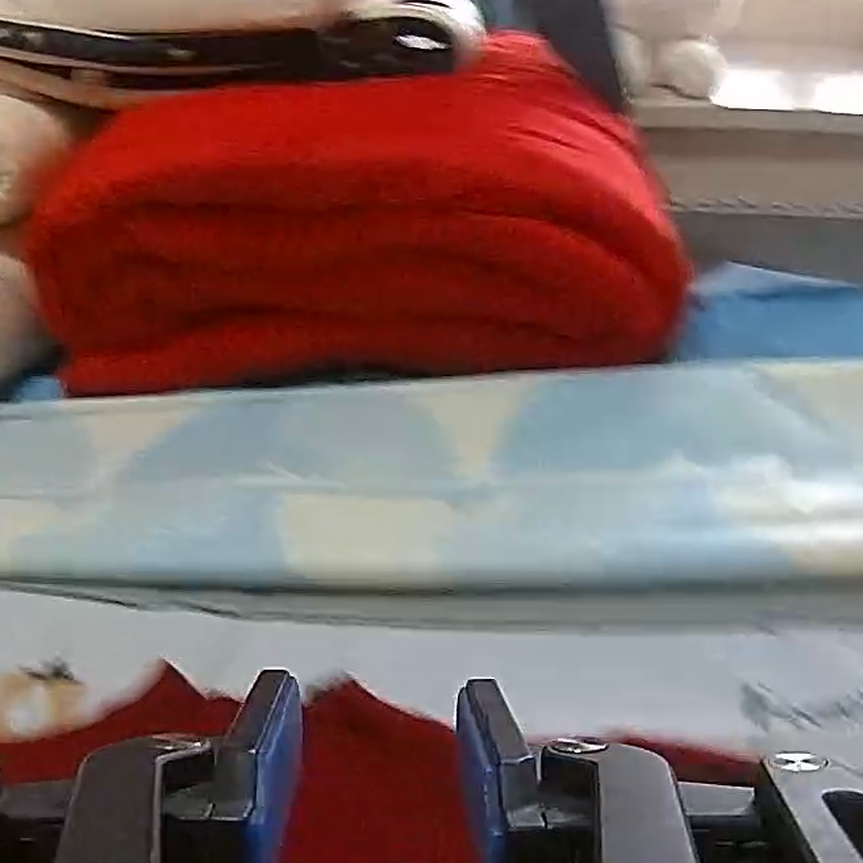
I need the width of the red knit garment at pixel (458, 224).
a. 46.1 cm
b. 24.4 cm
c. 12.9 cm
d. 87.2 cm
b
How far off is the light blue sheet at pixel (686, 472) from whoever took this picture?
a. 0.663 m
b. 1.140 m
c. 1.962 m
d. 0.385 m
a
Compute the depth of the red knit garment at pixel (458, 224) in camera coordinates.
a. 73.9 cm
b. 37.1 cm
a
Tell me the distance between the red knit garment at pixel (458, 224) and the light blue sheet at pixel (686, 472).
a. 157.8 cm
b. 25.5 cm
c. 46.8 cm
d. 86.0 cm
b
